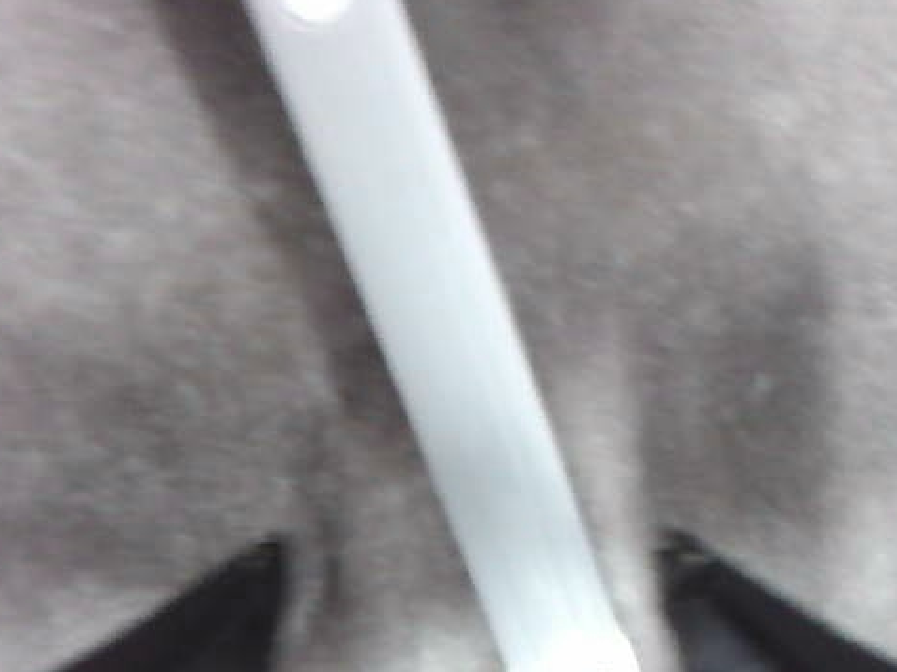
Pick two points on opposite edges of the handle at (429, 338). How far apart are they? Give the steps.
Actual size ≈ 2.0 cm
Endpoints: (384, 356), (509, 308)
Size in the image = √((509 − 384)² + (356 − 308)²) = 134 px
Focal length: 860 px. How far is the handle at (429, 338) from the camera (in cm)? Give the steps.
Distance = focal length × actual size / size in the image = 860 × 2.0 / 134 = 12.8 cm
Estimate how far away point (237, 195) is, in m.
0.134
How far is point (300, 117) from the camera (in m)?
0.121
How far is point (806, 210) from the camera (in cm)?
14.6
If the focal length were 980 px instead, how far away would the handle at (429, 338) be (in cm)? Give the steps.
Distance = focal length × actual size / size in the image = 980 × 2.0 / 134 = 14.6 cm
